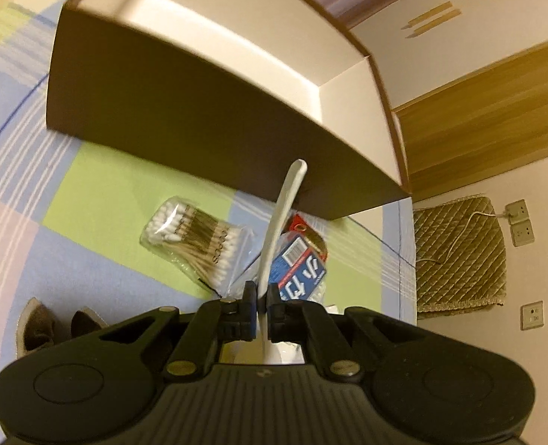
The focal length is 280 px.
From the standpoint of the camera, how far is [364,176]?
0.24m

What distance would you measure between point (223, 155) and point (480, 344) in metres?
0.97

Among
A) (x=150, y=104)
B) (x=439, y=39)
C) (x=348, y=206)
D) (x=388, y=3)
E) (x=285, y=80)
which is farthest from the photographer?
(x=388, y=3)

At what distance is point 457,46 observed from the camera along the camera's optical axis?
594 millimetres

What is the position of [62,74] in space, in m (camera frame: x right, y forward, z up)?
(-0.122, 0.110, 0.086)

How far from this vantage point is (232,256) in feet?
0.76

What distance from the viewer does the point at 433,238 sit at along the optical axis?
913 mm

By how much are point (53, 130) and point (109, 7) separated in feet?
0.41

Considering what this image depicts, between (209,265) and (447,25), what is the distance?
1.07 m

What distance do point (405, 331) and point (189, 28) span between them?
14.50 inches

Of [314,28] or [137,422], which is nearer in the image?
[137,422]

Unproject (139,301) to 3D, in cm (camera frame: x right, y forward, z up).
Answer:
(-9.6, 17.8, -5.7)

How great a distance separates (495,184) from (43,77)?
1.26m

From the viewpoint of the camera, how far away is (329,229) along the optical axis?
359mm

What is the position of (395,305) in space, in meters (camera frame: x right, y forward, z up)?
(0.213, 0.441, -0.144)

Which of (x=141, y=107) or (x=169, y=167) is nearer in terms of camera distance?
(x=141, y=107)

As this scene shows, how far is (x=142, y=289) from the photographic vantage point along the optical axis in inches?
7.18

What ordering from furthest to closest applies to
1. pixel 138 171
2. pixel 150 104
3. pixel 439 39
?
pixel 439 39 > pixel 138 171 > pixel 150 104

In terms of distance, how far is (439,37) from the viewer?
26.11 inches

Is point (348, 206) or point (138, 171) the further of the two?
point (348, 206)

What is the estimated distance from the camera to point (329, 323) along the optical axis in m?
0.09

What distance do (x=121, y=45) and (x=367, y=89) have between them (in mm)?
345

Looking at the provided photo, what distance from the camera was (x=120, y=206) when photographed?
0.612 ft
